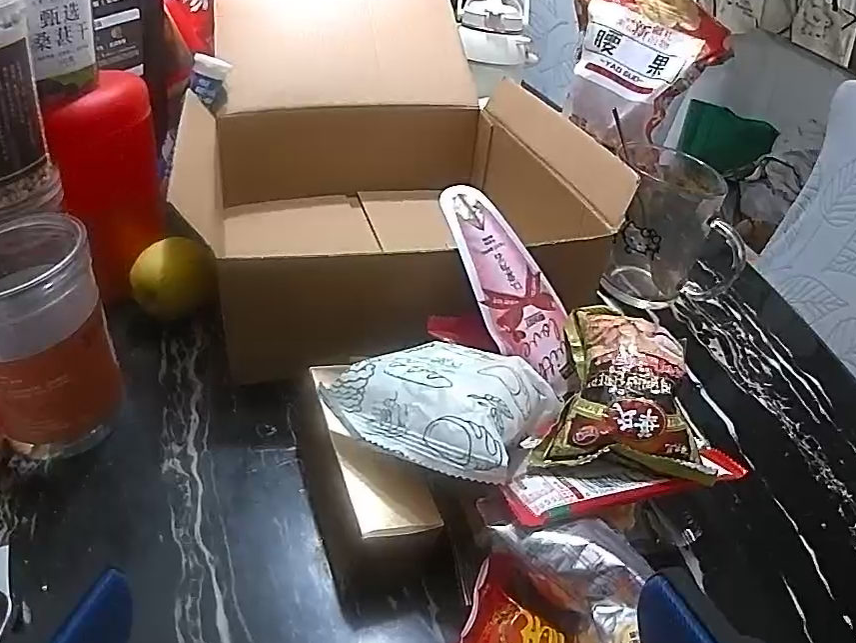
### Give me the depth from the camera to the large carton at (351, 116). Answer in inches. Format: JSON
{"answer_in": 19.2}

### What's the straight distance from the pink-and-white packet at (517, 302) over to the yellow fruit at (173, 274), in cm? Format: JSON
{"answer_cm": 21.2}

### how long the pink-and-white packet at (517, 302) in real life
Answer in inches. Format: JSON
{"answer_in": 4.8}

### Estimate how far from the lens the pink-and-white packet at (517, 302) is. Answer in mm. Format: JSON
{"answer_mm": 309}

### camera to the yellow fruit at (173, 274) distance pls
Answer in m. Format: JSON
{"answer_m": 0.369}

